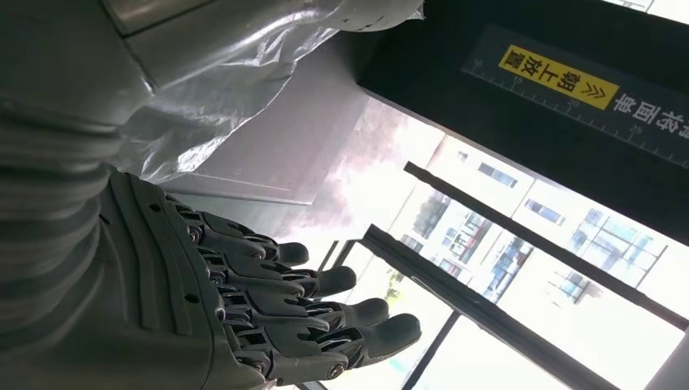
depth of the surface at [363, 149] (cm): 54.3
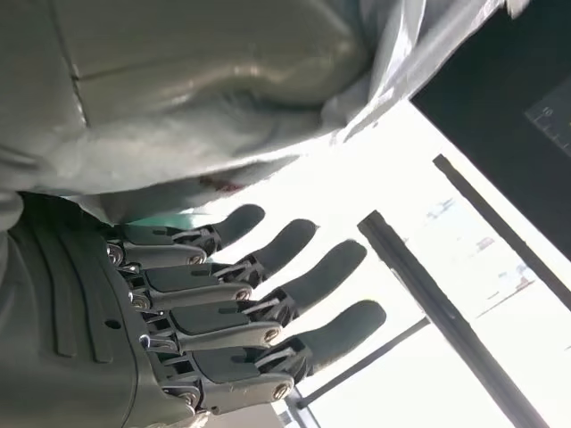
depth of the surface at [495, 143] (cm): 33.0
